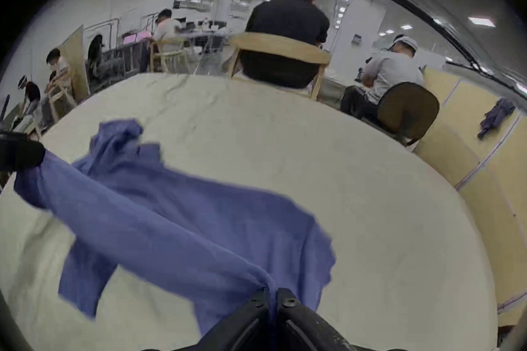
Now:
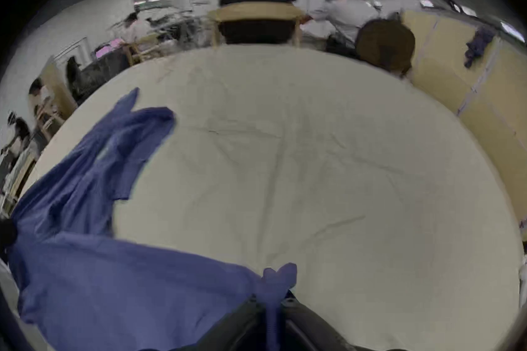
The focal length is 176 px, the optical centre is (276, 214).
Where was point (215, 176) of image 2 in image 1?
[165, 343]
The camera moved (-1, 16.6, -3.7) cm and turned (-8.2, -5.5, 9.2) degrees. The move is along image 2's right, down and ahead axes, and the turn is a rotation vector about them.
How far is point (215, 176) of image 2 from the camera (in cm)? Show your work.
Same point in image 1: (165, 343)
Lens distortion: too large to triangulate
Estimated depth: about 18.5 cm
